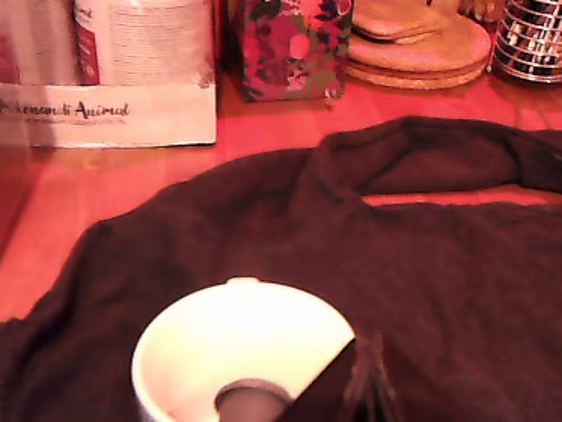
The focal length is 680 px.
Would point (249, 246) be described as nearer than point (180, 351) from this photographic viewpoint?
No

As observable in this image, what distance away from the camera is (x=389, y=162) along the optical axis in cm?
50.6

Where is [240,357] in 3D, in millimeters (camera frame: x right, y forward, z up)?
(-17, 291, -62)

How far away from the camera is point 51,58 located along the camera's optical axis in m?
0.49

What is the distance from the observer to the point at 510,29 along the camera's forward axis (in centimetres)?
66.2

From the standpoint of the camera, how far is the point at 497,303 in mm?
396

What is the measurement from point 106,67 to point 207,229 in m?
0.17

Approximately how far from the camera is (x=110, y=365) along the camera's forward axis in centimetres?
33.6

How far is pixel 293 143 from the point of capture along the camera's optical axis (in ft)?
1.82

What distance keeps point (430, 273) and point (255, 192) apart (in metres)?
0.12

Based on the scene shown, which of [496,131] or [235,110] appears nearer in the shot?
[496,131]

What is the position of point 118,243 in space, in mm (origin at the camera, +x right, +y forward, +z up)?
(-92, 396, -18)

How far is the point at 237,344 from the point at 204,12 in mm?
292

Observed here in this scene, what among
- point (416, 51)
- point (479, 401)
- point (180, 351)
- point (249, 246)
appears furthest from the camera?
point (416, 51)

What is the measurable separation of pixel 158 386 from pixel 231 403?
40 millimetres

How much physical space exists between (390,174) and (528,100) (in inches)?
9.08

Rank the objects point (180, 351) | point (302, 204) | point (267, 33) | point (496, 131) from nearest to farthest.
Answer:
point (180, 351), point (302, 204), point (496, 131), point (267, 33)

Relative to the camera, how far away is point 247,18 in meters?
0.56

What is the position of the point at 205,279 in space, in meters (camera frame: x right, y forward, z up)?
(-0.042, 0.383, -0.038)

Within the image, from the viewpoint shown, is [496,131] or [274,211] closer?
[274,211]

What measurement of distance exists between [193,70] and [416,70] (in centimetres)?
23.2

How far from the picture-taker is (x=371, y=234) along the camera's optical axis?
44.4cm

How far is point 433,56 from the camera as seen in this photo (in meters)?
0.64
